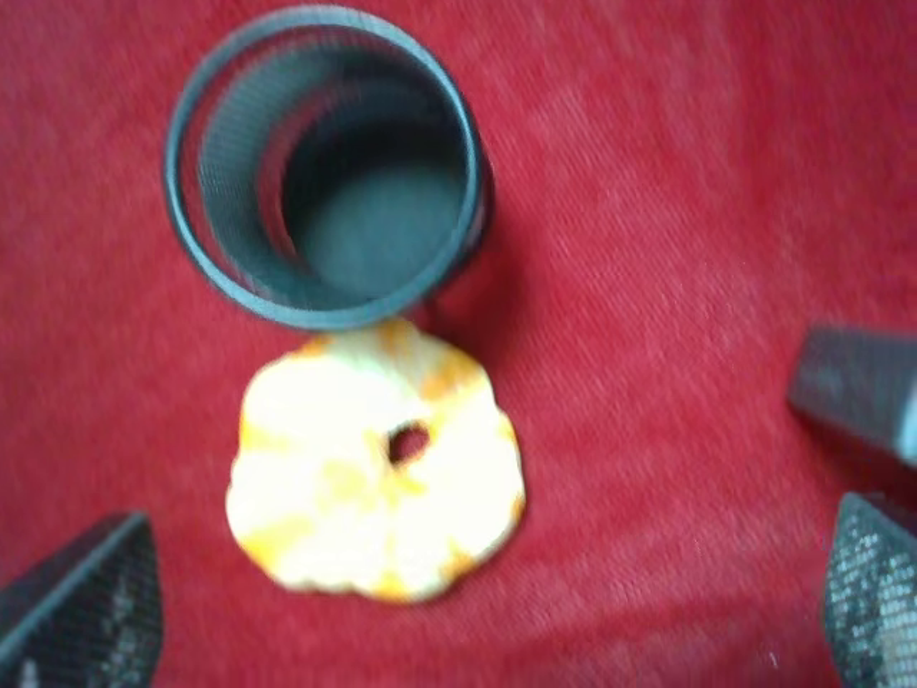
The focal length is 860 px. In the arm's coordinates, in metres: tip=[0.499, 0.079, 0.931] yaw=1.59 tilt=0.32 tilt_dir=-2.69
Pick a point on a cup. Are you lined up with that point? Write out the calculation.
Cup: at (325, 166)
Where the gripper would land: (541, 371)
Offset right in the image ≈ -0.077 m
Offset up in the image ≈ 0.076 m
Image right, in the arm's axes = (cos(yaw), sin(yaw)) = (cos(1.59), sin(1.59)) = (-0.019, 1.000)
Image up, in the arm's axes = (-sin(yaw), cos(yaw)) = (-1.000, -0.019)
Move = offset right × image right + offset up × image up = -0.077 × (-0.019, 1.000) + 0.076 × (-1.000, -0.019) = (-0.075, -0.078) m
Goal = tip + move = (0.499, 0.079) + (-0.075, -0.078) = (0.424, 0.001) m
Distance to move = √((-0.075)² + (-0.078)²) = 0.108 m
Lined up (within 0.02 m)? 0.108 ≥ 0.02, so no
